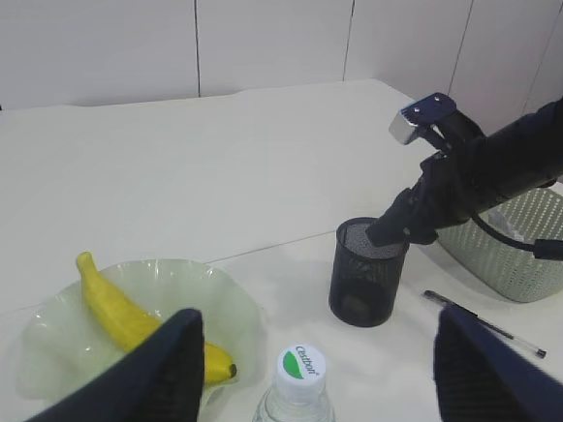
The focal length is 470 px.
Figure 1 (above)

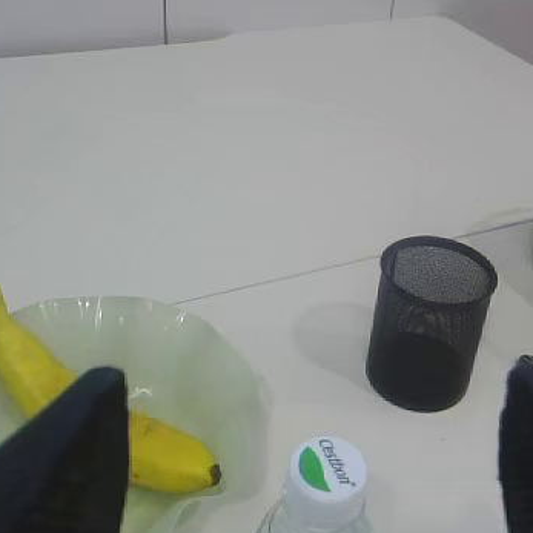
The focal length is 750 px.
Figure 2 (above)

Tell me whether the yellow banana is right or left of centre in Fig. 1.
Left
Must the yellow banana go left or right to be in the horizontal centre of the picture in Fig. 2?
Right
